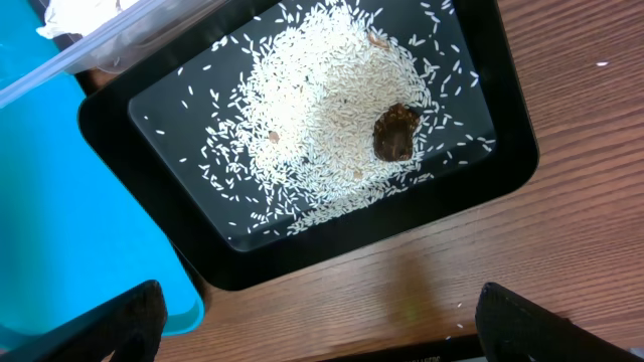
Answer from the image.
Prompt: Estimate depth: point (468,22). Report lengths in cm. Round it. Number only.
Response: 20

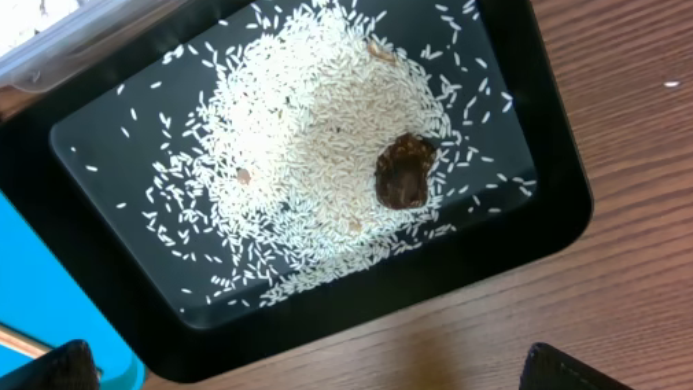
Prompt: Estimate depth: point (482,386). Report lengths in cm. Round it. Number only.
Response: 32

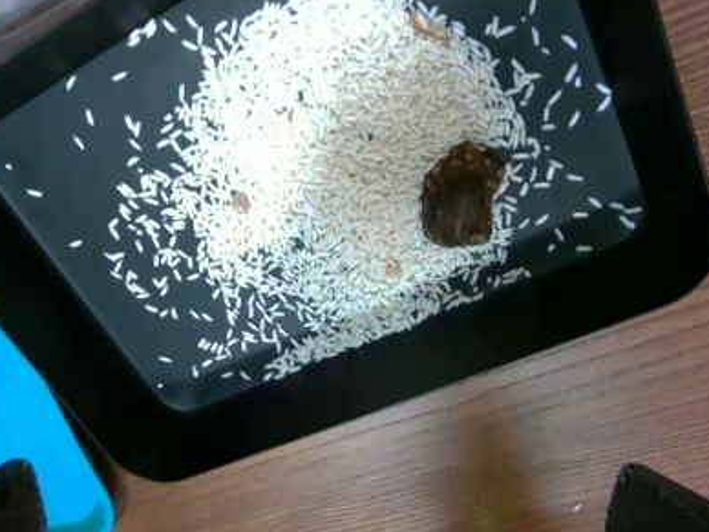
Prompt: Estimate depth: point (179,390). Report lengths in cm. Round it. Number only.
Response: 30

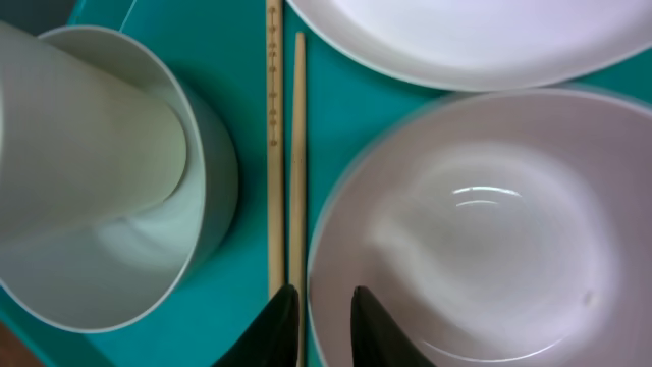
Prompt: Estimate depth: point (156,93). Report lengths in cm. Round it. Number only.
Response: 16

